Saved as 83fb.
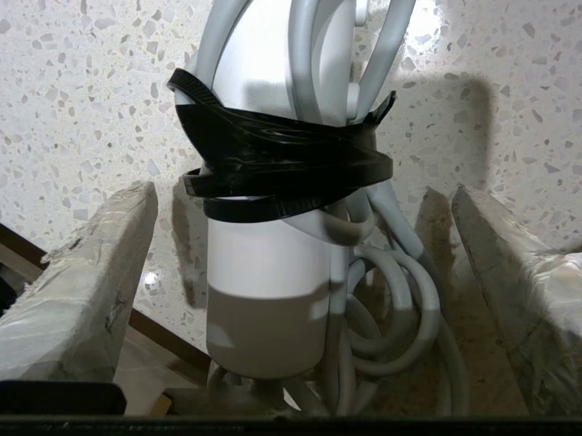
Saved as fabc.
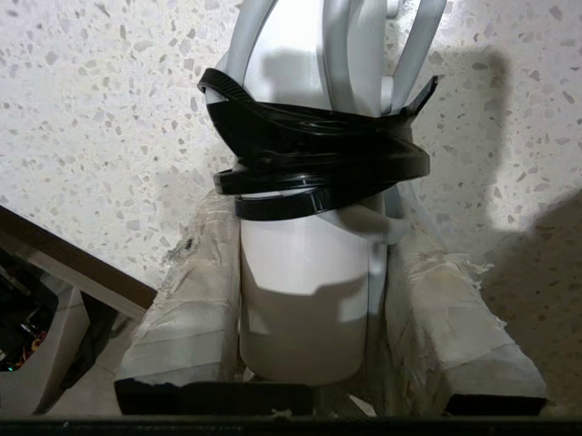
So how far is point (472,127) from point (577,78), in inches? 1.4
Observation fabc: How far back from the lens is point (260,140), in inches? 3.8
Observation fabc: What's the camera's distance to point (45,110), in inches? 6.3
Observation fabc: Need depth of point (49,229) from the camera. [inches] 6.8
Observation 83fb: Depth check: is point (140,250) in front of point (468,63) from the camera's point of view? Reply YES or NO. YES.
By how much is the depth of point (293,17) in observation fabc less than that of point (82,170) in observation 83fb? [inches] 2.4
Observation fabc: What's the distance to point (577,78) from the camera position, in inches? 5.4
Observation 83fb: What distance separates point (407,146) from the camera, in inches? 5.5
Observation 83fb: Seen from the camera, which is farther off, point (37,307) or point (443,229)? point (443,229)
